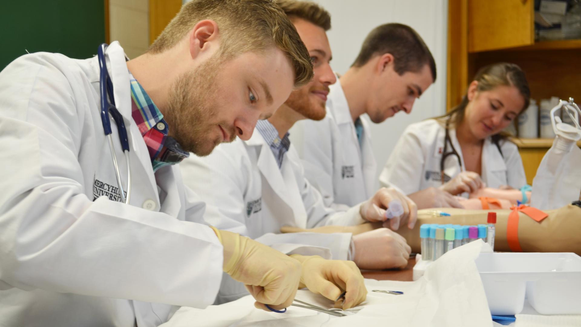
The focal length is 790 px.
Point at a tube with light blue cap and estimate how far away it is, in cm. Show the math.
Position in the image: (425, 240)
Endpoints: (425, 223), (425, 259)
Apparent size = 259 − 223 = 36 px
Physical size ≈ 6.9 cm
Depth = focal length × physical size / apparent size = 790 × 6.9 / 36 = 151.4 cm
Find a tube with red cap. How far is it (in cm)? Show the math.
Position in the image: (491, 229)
Endpoints: (491, 212), (492, 249)
Apparent size = √((492 − 491)² + (249 − 212)²) = 37 px
Physical size ≈ 7.4 cm
Depth = focal length × physical size / apparent size = 790 × 7.4 / 37 = 158.0 cm
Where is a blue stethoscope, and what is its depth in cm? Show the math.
Position in the image: (118, 121)
Endpoints: (99, 45), (128, 203)
Apparent size = √((128 − 99)² + (203 − 45)²) = 161 px
Physical size ≈ 27.4 cm
Depth = focal length × physical size / apparent size = 790 × 27.4 / 161 = 134.4 cm
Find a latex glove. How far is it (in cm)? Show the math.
Position in the image: (261, 270)
Endpoints: (212, 228), (337, 295)
Apparent size = √((337 − 212)² + (295 − 228)²) = 142 px
Physical size ≈ 22.1 cm
Depth = focal length × physical size / apparent size = 790 × 22.1 / 142 = 123.0 cm
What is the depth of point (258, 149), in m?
1.923
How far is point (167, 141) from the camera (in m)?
1.473
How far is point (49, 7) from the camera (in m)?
2.108
